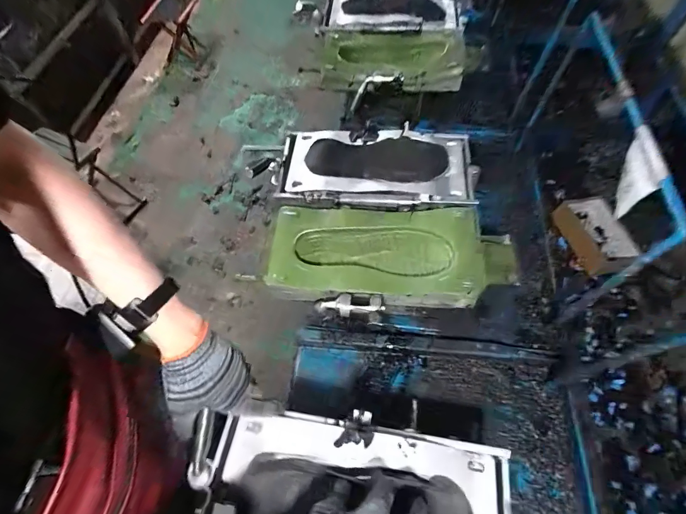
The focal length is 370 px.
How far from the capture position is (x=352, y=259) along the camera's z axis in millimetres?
705

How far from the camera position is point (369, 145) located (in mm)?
797

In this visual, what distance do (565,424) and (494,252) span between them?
1.091ft

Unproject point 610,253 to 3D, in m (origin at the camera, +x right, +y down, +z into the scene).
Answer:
(1.191, -0.015, 1.650)

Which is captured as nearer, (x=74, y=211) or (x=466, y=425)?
(x=74, y=211)

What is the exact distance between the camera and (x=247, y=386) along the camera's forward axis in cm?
51.4

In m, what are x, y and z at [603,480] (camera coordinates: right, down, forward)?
(0.870, 0.747, 1.238)

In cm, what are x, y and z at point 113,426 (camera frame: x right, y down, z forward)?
(-25.7, 19.0, 41.4)

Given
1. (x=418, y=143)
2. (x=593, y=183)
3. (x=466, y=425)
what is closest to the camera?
(x=466, y=425)

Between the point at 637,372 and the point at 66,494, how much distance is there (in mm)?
1735

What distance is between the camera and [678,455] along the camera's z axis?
50.57 inches

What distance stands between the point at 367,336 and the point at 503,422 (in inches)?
11.42

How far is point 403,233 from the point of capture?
70.3 cm

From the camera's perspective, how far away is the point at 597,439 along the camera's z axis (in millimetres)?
1295

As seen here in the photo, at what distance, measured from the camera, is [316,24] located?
41.74 inches

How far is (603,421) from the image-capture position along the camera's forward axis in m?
1.33

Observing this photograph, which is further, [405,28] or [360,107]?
[360,107]

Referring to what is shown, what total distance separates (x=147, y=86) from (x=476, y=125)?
229.7 cm

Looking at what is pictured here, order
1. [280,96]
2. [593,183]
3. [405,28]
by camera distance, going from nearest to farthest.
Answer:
[405,28], [593,183], [280,96]

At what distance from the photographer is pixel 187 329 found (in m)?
0.46

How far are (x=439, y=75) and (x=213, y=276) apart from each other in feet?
4.19

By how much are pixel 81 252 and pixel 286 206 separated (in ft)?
1.26

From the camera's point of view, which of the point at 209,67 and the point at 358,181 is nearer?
the point at 358,181
